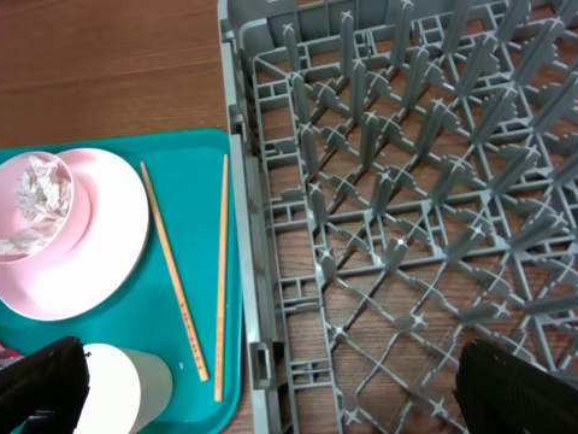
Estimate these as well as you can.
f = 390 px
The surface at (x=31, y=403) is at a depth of 3 inches.
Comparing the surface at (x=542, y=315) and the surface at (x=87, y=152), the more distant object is the surface at (x=87, y=152).
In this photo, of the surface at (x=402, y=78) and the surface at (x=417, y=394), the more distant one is the surface at (x=402, y=78).
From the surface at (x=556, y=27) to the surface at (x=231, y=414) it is 16 inches.
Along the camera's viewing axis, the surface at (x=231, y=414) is 13 inches out.
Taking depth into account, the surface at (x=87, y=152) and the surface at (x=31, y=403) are 16 inches apart.
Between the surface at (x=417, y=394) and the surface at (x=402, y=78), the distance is 12 inches.
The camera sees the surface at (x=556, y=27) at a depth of 12 inches.
